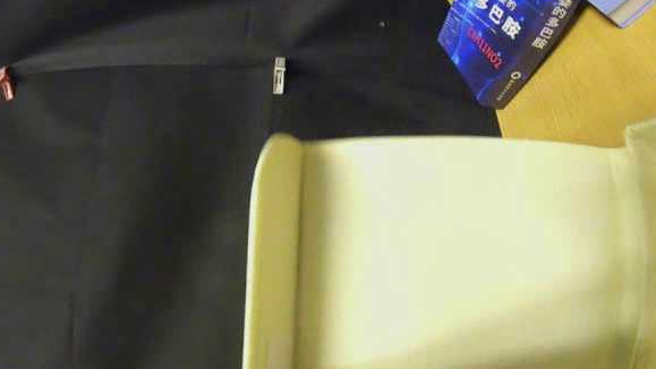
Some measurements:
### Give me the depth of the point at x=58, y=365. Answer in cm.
57.2 centimetres, roughly.

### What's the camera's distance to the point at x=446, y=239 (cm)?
Roughly 16.3 centimetres from the viewpoint.

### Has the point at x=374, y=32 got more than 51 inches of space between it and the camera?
no

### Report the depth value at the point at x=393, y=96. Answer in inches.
Around 36.6 inches.

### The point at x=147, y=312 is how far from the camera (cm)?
It's about 66.9 centimetres away.

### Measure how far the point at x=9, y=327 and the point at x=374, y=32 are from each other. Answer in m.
approx 1.211 metres

